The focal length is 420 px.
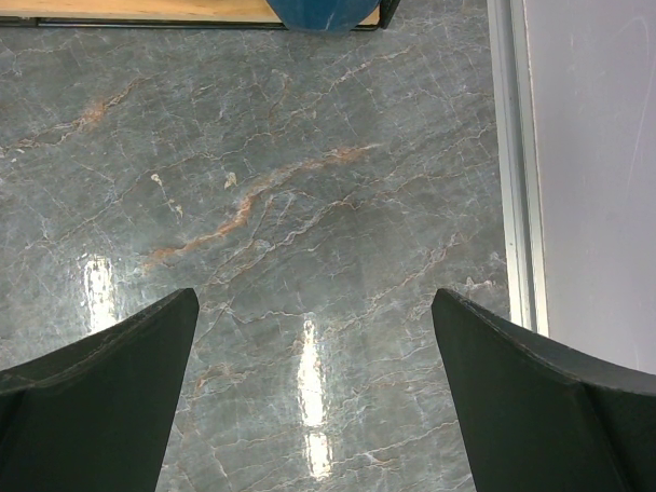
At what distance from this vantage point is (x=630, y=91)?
244mm

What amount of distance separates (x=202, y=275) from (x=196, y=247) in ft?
0.061

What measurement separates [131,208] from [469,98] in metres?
0.238

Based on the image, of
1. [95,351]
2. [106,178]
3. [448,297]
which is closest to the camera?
[95,351]

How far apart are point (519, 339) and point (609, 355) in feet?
0.779

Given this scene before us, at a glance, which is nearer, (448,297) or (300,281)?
(448,297)

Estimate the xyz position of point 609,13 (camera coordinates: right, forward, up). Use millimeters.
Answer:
(170, 255, 141)

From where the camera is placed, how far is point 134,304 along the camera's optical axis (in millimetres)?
271

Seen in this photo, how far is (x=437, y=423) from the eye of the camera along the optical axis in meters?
0.295

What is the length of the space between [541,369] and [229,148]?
0.237m

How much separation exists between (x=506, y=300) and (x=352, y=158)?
14.7 cm

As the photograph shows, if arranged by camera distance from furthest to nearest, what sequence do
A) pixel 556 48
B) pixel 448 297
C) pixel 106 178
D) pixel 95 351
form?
pixel 556 48
pixel 106 178
pixel 448 297
pixel 95 351

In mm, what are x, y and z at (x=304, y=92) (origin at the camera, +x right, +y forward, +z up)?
(-15, 278, 102)

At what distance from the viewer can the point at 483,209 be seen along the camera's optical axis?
0.961 feet

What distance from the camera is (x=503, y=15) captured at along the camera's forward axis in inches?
11.61

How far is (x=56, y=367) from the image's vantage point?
0.267 ft

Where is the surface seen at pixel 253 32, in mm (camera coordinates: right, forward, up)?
(-49, 273, 140)

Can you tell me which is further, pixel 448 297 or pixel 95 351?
pixel 448 297

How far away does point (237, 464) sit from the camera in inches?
11.10

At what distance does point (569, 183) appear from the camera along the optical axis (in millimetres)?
298

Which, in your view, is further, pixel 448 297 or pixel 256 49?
pixel 256 49

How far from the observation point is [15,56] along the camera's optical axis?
10.16 inches
